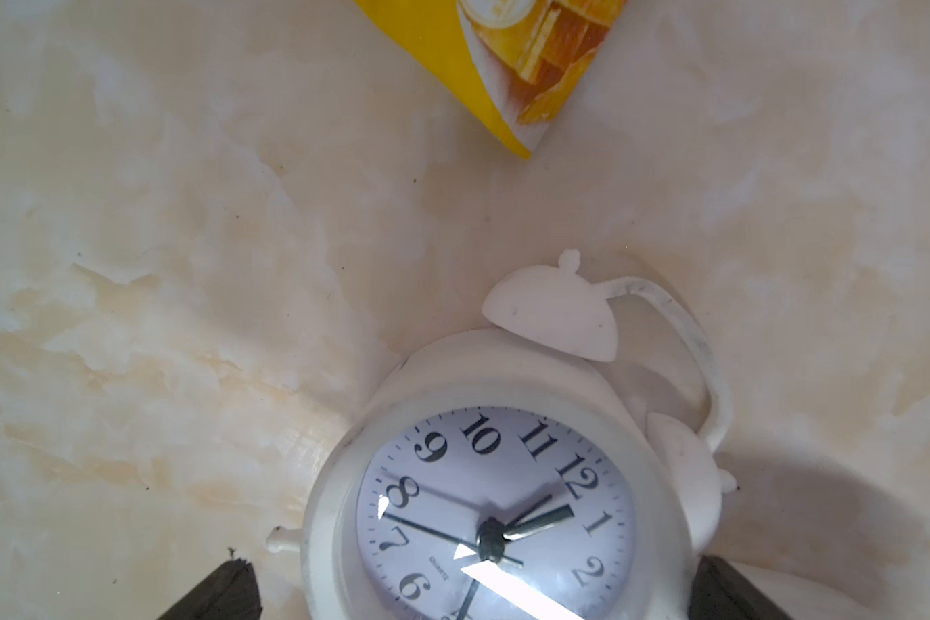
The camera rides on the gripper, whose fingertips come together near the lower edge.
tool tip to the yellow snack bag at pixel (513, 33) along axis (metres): 0.051
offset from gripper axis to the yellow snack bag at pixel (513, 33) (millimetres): right by 10, then up by 97
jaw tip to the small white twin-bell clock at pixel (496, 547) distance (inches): 0.5
